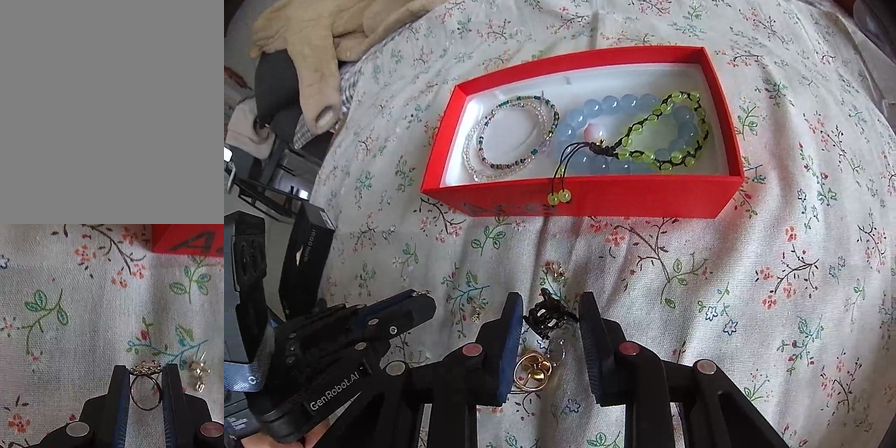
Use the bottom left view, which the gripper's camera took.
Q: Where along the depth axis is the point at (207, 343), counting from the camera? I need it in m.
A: ~0.156 metres
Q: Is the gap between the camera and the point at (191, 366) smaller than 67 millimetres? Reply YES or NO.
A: NO
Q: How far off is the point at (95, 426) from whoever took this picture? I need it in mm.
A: ~88 millimetres
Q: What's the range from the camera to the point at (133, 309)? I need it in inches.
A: ~5.9 inches
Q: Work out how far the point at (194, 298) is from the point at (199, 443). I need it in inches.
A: ~3.9 inches
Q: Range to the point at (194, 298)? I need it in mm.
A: ~157 millimetres
